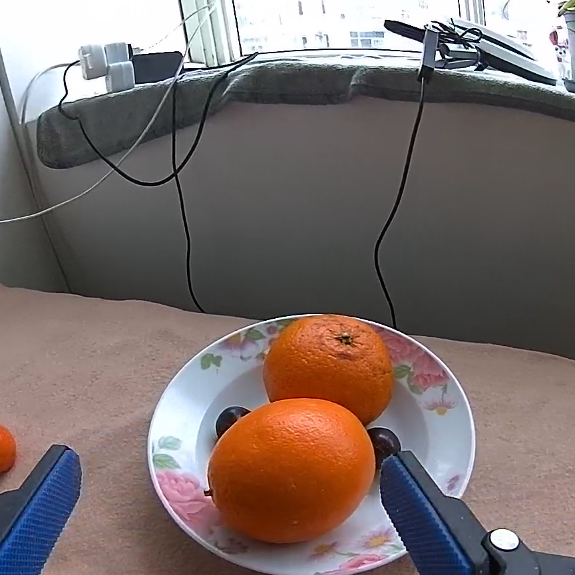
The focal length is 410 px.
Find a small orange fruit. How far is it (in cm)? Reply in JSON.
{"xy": [330, 357], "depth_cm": 20.5}
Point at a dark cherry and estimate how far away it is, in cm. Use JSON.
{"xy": [385, 444], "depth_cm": 20.1}
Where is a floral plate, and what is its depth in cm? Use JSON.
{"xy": [430, 414], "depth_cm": 21.1}
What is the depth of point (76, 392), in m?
0.303
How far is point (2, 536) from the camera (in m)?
0.069
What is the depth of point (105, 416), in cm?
27.7
